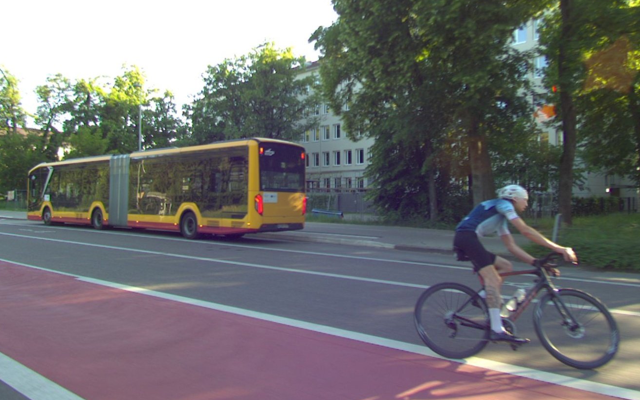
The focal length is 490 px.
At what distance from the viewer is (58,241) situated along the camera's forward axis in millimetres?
15635

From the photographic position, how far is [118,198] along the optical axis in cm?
1968

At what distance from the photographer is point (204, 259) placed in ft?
37.2

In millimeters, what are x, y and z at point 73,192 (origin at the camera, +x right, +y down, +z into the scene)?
(-14314, -416, 27138)

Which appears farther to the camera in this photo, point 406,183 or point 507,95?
point 406,183

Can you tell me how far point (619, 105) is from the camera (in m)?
25.2

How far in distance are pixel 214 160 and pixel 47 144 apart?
54152mm

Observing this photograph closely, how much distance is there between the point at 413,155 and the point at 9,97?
54295mm

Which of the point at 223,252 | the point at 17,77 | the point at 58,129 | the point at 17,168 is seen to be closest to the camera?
the point at 223,252

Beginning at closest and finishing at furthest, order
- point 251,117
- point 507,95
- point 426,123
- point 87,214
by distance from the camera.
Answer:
point 507,95 < point 426,123 < point 87,214 < point 251,117

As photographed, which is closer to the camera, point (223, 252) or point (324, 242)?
point (223, 252)

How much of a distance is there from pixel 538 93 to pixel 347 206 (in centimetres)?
3097

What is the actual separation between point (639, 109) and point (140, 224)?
78.1 ft

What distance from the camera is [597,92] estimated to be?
84.6 feet

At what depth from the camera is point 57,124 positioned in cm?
6249

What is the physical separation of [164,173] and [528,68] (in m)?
13.1

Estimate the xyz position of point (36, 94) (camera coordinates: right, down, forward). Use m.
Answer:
(-39.52, -14.28, 64.25)

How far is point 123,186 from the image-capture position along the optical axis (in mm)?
19505

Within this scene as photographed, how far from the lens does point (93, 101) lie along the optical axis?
5267cm

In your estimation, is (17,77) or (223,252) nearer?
(223,252)

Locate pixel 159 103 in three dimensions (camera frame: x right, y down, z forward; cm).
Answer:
(-2298, -1333, 6754)

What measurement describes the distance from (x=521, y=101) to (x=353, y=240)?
6.82 meters

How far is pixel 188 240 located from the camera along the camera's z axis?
1665cm
